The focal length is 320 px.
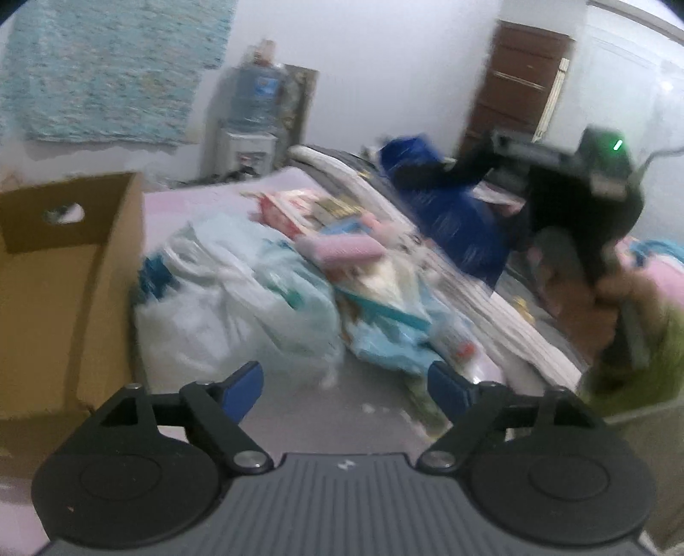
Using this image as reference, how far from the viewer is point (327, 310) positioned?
0.308 m

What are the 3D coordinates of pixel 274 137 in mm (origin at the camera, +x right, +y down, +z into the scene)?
(-407, -845, 1610)

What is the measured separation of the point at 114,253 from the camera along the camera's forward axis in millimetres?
225

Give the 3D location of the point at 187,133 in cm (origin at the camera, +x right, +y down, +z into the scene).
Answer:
(-91.5, -89.0, 151.0)

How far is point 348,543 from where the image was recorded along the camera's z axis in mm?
38

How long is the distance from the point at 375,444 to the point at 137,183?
43.4 cm

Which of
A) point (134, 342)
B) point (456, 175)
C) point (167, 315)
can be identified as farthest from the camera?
point (134, 342)

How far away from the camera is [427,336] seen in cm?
34.0

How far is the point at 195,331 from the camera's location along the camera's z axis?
0.788 feet

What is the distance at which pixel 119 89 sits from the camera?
42.98 inches

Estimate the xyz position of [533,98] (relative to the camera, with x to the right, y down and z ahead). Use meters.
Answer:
(1.577, -1.610, 2.004)

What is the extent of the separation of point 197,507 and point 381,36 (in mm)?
2453

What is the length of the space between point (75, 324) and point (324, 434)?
309mm

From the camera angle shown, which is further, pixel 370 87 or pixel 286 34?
pixel 370 87

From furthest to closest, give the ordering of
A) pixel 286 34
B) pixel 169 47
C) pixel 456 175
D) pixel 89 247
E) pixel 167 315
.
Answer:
pixel 286 34
pixel 169 47
pixel 89 247
pixel 167 315
pixel 456 175

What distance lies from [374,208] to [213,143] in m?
1.523

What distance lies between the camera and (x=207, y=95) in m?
1.428

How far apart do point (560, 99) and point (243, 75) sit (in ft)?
7.828

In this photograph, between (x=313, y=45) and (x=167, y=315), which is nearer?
(x=167, y=315)

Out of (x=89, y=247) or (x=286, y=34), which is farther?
(x=286, y=34)

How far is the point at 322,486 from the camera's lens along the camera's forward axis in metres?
0.052

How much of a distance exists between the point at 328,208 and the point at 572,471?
1.533ft

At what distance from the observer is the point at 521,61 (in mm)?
1964
